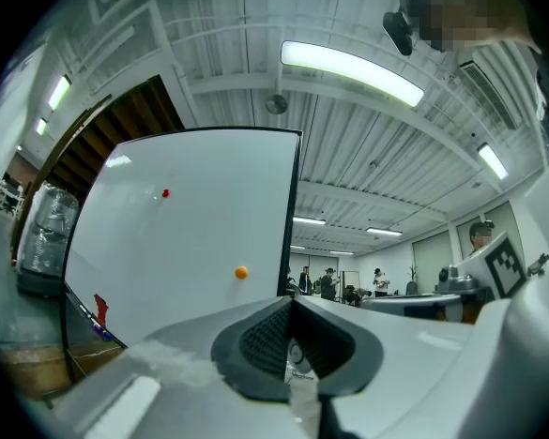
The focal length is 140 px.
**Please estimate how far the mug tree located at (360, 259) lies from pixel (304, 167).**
I don't see the mug tree anywhere in the frame.

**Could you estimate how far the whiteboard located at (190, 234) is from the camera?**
That's 0.36 m.

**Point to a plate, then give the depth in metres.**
I don't see a plate.

